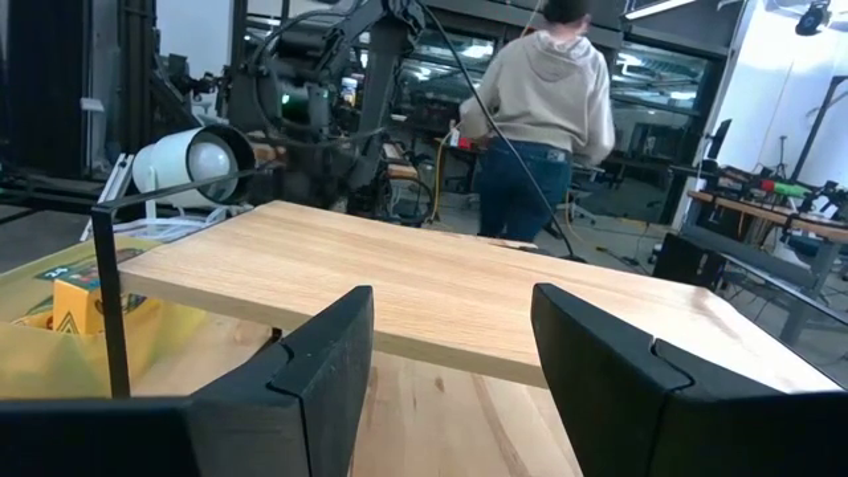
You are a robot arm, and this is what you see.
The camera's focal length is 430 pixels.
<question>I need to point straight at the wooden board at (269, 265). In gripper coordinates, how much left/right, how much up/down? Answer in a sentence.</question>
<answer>Go 10.6 centimetres left and 5.6 centimetres down.</answer>
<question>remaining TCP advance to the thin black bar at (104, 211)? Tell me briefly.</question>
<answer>The thin black bar at (104, 211): 11.4 centimetres.</answer>
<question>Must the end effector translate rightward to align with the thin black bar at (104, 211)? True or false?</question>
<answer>False</answer>
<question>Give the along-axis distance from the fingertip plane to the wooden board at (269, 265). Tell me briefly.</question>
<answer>15.2 centimetres in the pointing direction.</answer>
